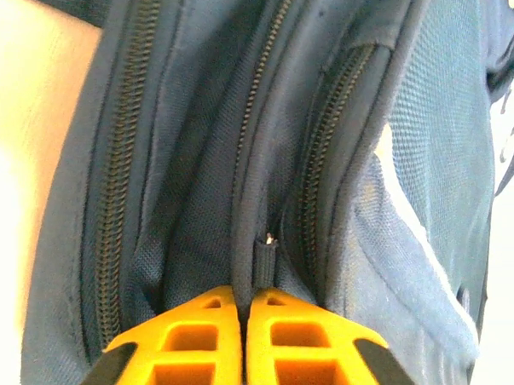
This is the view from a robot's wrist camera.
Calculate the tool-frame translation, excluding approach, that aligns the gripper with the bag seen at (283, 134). 10 mm right; 45 mm up
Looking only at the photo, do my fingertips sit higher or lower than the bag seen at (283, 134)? lower
